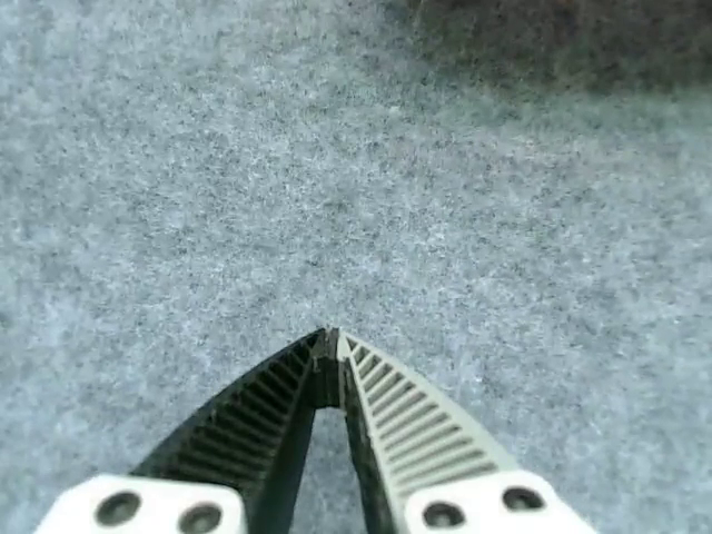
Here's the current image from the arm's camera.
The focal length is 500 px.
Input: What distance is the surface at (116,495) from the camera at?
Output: 7.7 cm
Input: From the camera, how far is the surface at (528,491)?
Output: 8.1 cm
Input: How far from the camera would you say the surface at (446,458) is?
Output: 9.3 cm
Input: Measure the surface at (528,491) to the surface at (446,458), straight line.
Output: 1.6 cm
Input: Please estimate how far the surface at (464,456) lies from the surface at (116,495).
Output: 5.9 cm
